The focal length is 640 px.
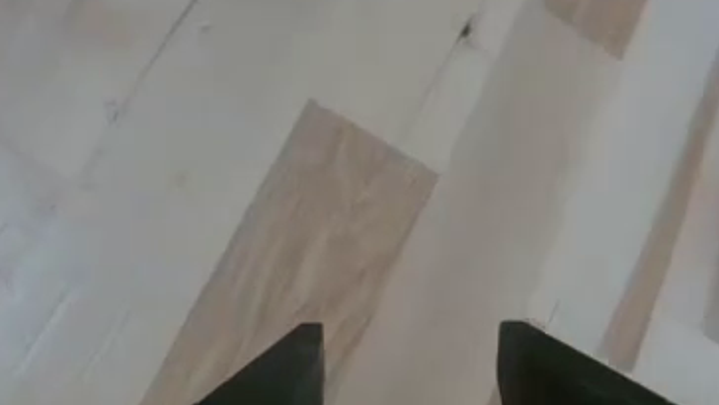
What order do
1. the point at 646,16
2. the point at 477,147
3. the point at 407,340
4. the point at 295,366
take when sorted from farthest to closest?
the point at 646,16 > the point at 477,147 > the point at 407,340 > the point at 295,366

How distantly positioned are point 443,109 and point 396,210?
3.8 cm

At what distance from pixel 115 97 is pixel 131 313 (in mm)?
59

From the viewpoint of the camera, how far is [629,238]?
0.710ft

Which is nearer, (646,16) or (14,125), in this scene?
(14,125)

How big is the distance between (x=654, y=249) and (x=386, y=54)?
113 mm

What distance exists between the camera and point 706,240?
8.88 inches

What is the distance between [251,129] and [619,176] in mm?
126

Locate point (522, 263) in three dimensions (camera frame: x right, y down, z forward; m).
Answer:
(0.052, 0.020, 0.203)

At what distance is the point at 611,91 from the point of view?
0.23m

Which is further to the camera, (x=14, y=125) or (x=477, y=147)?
(x=477, y=147)

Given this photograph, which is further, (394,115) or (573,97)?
(573,97)

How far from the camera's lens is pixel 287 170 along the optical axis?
7.36 inches

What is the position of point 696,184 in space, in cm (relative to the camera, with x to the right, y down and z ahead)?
(12.1, -0.6, 23.0)

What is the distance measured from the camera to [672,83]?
236mm

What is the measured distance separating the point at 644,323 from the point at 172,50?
0.566ft

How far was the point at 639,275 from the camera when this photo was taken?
0.703ft

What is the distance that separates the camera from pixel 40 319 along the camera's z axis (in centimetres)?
16.0

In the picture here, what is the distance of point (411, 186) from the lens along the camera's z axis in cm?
19.7

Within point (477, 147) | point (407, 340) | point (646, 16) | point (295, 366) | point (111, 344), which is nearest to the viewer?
point (295, 366)

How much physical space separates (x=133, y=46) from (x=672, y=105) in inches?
7.28

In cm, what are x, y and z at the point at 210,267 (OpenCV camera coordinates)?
(-4.1, 1.8, 17.5)

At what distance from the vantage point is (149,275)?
170 mm
